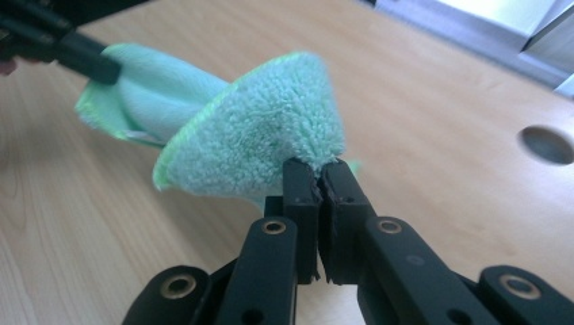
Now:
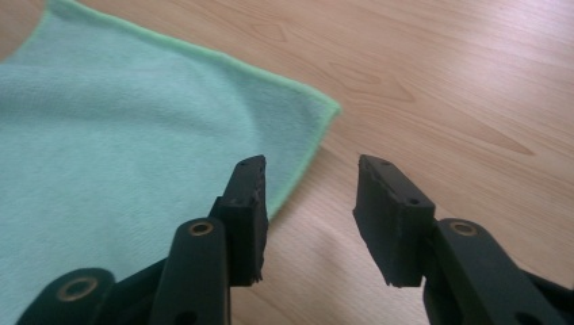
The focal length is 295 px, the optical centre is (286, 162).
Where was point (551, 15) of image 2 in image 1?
out of view
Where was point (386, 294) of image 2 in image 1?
out of view
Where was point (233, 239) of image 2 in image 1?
on the gripper
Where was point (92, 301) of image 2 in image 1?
on the gripper
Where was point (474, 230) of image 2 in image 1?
on the gripper
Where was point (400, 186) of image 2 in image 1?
on the gripper
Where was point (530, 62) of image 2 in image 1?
out of view
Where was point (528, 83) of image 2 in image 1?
out of view
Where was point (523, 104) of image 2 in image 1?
out of view
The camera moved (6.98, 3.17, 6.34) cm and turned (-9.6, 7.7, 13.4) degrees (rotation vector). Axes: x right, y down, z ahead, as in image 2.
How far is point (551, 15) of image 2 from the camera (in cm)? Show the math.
Match in image 1: out of view, so can't triangulate
Estimated depth ≈ 21.8 cm
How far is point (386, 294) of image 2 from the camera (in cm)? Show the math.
Match in image 1: out of view, so can't triangulate
Estimated depth ≈ 14.0 cm
